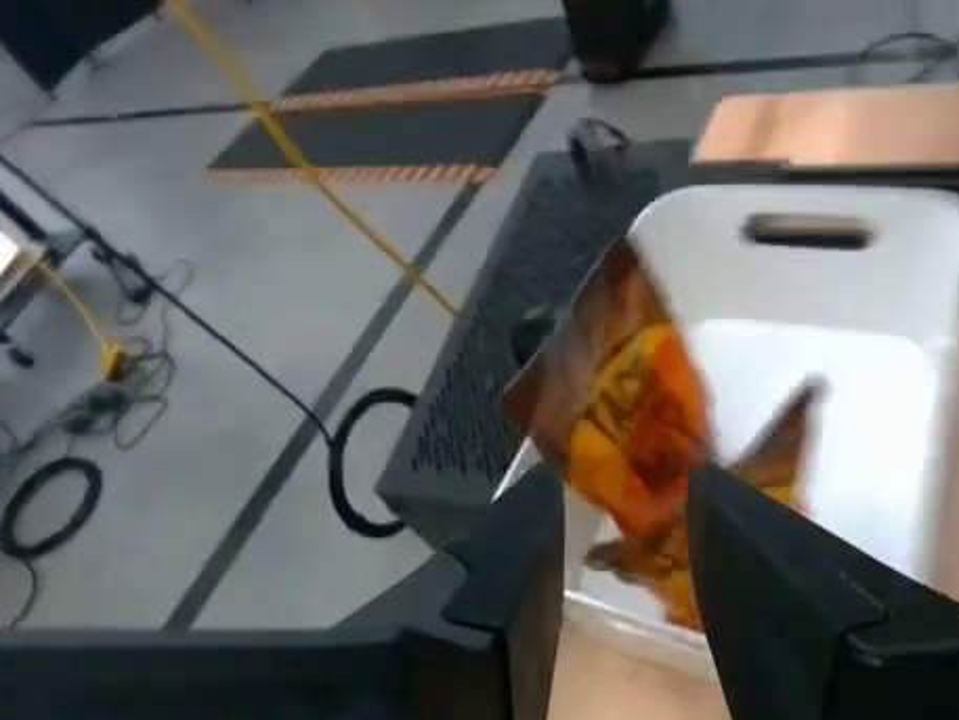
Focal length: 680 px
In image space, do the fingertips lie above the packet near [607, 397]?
no

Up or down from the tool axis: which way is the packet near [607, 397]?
down

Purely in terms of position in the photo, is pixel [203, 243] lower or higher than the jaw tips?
higher

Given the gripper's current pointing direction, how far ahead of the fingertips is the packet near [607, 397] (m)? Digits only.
0.130

